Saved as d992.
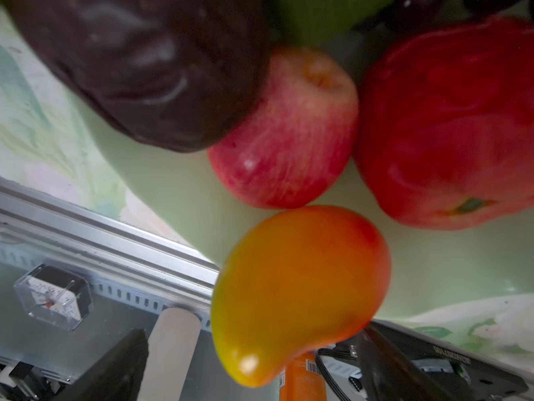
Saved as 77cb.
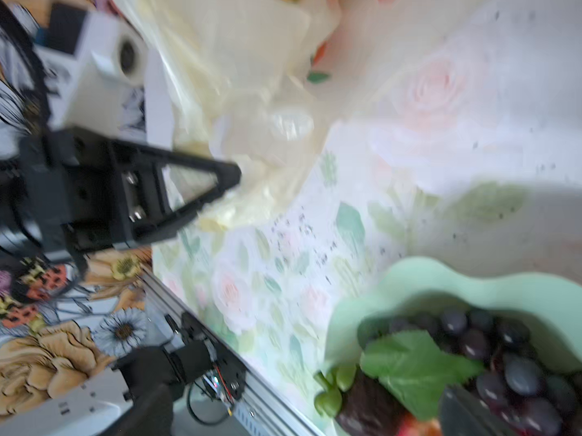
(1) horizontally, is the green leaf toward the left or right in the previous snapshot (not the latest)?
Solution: Right
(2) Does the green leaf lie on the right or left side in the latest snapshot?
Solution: Right
